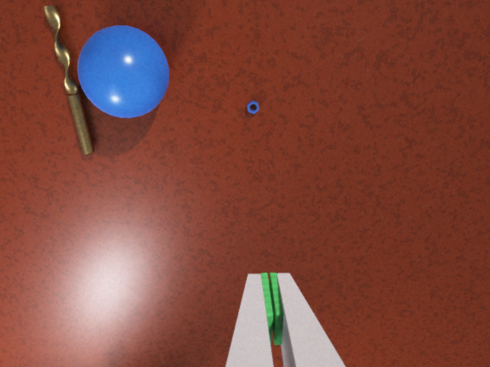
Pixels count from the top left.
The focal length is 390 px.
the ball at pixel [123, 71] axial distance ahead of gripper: 7.2 in
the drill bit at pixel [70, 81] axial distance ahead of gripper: 9.4 in
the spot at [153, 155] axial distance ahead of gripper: 9.6 in
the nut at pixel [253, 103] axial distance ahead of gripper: 9.4 in
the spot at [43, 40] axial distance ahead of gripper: 9.8 in
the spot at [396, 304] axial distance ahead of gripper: 9.0 in
